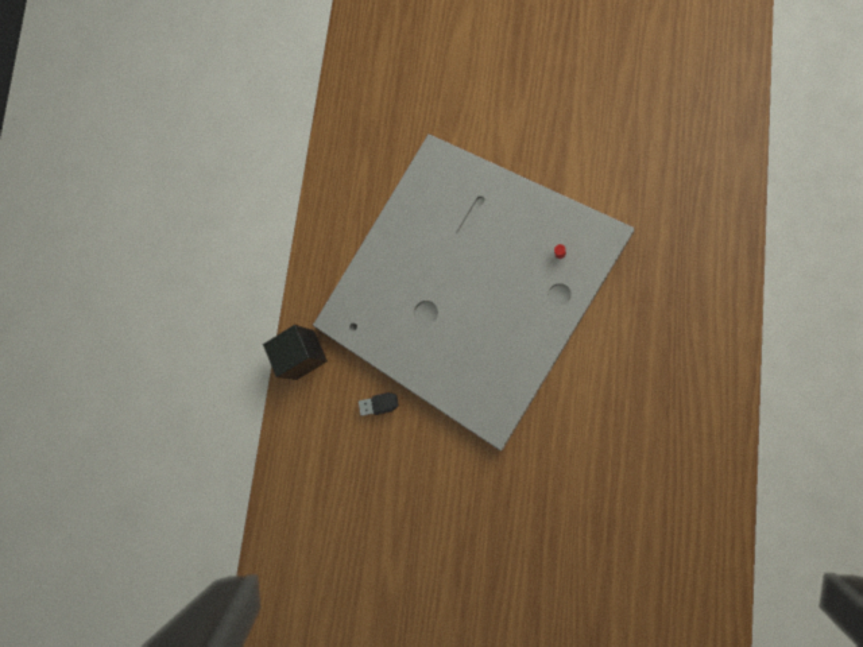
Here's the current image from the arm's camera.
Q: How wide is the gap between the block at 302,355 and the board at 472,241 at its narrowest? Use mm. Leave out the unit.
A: 6
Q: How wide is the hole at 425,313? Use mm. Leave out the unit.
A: 21
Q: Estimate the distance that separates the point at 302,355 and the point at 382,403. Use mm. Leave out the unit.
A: 75
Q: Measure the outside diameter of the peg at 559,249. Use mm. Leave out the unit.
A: 8
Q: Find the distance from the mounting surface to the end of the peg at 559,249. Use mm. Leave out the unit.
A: 11
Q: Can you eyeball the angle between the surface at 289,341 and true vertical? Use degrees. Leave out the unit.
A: 90
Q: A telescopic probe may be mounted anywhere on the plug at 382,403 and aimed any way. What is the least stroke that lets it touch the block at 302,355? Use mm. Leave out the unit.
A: 47
